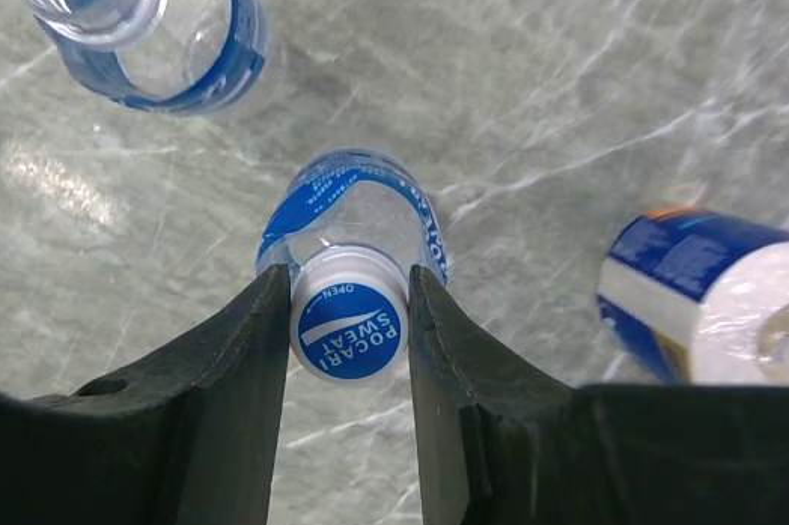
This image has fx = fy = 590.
Query: Measuring how far the bottle @ (x=152, y=15) is from the blue label @ (x=350, y=330), with the tape's end hooked on the bottle @ (x=152, y=15), which way does the tape run across the photo: left or right?
Result: right
Query: Splitting the image down the middle and listing items per half, on which half's list, right or left, does the bottle @ (x=152, y=15) not appear?
Result: right
